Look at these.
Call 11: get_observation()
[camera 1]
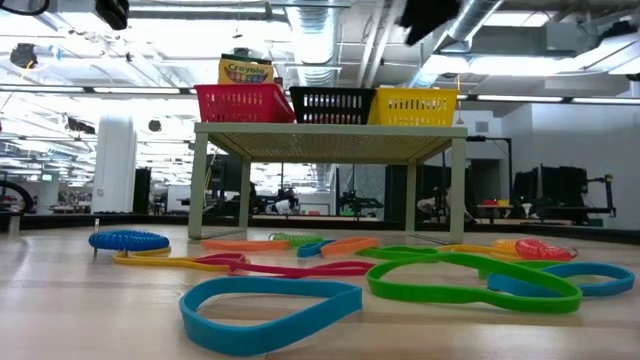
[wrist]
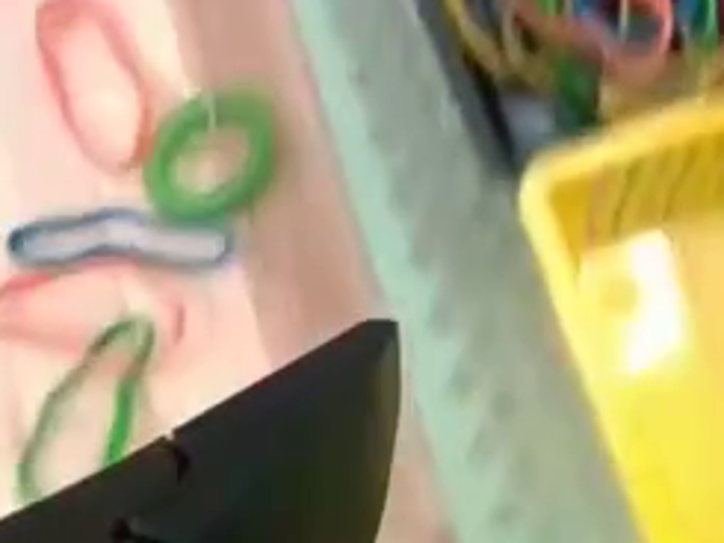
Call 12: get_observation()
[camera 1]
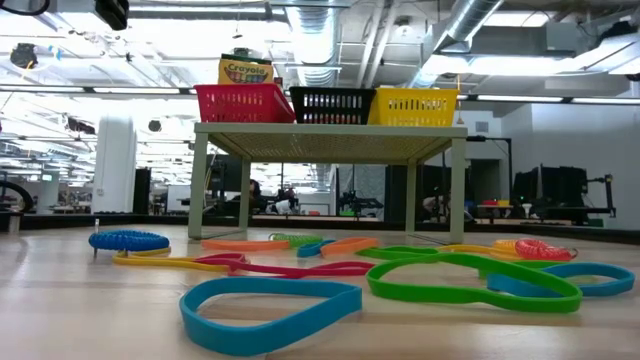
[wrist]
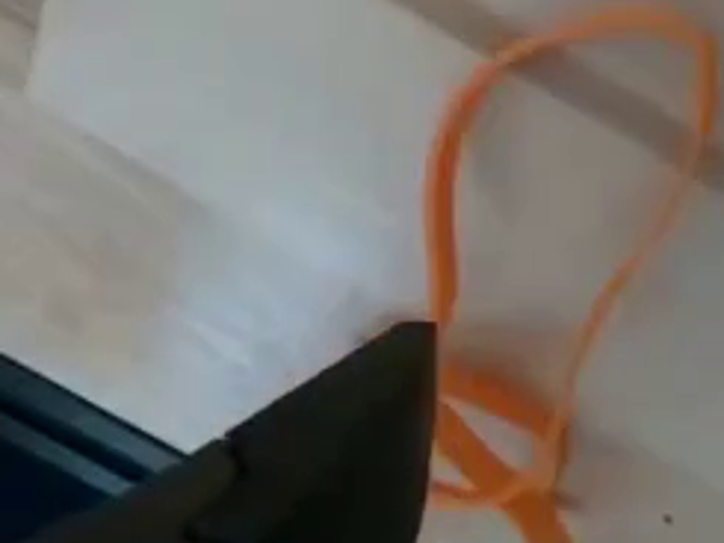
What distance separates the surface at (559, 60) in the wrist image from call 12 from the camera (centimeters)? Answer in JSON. {"answer_cm": 11.8}
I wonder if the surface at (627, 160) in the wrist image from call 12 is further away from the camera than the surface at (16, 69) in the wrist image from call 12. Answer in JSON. {"answer": false}
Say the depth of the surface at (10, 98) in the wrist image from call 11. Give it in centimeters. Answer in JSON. {"answer_cm": 40.2}
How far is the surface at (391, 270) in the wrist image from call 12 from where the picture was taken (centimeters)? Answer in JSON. {"answer_cm": 14.6}
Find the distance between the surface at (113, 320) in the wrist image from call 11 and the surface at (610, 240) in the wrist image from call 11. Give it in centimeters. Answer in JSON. {"answer_cm": 21.8}
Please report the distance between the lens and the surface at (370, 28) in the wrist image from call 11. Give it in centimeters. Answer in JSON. {"answer_cm": 25.1}
